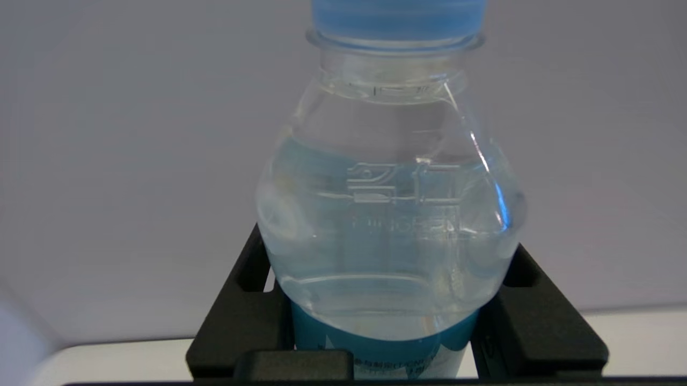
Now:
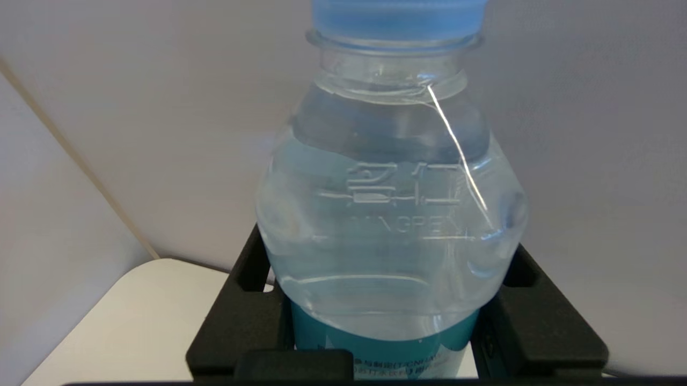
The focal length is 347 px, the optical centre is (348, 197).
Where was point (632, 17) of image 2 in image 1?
[209, 226]
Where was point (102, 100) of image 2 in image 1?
[23, 271]
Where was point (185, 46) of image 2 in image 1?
[72, 245]
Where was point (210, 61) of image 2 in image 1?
[84, 249]
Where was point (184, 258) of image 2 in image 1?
[76, 347]
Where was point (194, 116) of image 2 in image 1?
[78, 269]
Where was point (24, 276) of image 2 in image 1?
out of view
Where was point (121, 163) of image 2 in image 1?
[31, 298]
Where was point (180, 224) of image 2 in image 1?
[71, 324]
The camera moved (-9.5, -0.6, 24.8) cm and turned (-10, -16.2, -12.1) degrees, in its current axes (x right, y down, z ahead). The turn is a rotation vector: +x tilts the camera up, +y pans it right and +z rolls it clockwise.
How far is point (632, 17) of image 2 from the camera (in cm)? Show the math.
In image 1: (209, 226)
Lens distortion: small
With the camera's turn undone = (209, 226) rotated by (10, 16.2, 12.1) degrees = (316, 147)
Parallax in x = 316 - 632 = -316 px
Pixels from centre = 316 - 348 = -32 px
Depth = (focal length * move right - pixels from centre * move ahead) / parallax = (347 * (-9.5) - (-32) * 24.8) / (-316) = (-3296.5 - (-793.6)) / (-316) = -2502.9 / (-316) = 7.9 cm
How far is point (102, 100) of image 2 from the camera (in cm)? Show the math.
In image 1: (23, 271)
Lens distortion: small
With the camera's turn undone = (23, 271) rotated by (10, 16.2, 12.1) degrees = (172, 154)
Parallax in x = 172 - 102 = 70 px
Pixels from centre = 172 - 348 = -176 px
Depth = (focal length * move right - pixels from centre * move ahead) / parallax = (347 * (-9.5) - (-176) * 24.8) / 70 = (-3296.5 - (-4364.8)) / 70 = 1068.3 / 70 = 15.3 cm
